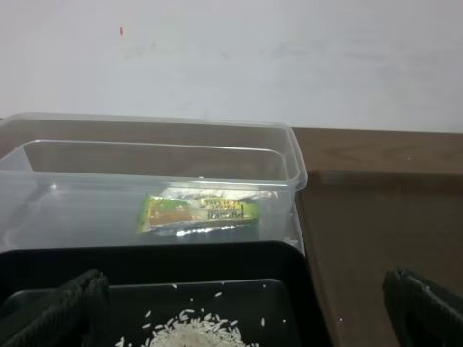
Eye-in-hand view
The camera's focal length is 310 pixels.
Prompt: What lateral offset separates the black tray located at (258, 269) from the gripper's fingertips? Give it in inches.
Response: right: 0.5

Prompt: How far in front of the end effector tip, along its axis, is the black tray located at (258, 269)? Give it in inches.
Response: 6.0

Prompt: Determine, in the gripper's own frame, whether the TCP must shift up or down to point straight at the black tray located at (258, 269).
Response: down

